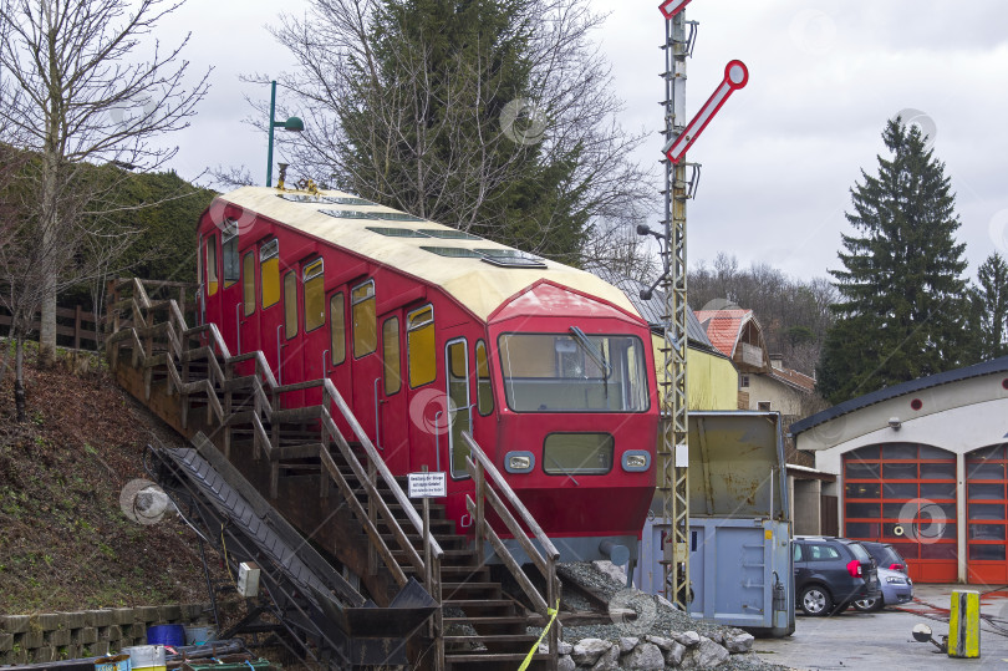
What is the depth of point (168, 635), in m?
12.062
